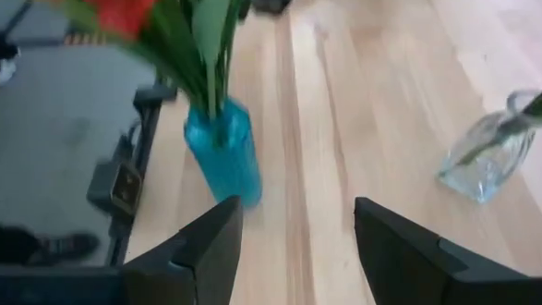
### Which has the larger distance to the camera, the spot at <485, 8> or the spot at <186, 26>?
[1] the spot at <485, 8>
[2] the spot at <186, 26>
1

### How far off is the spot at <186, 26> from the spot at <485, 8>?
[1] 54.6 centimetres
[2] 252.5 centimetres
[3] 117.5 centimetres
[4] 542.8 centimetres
1

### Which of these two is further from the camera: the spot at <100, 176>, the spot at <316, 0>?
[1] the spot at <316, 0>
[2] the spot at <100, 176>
1

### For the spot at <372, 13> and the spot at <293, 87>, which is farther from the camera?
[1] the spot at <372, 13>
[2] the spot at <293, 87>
1

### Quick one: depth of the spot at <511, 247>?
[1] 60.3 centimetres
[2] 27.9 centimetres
2

